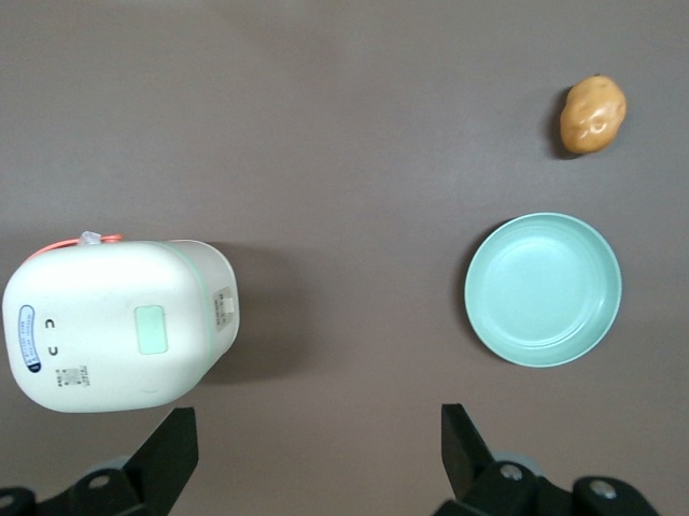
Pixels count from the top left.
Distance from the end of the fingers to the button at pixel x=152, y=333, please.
28.0 cm
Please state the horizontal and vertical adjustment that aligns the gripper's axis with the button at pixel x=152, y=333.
left by 17.1 cm, down by 4.4 cm
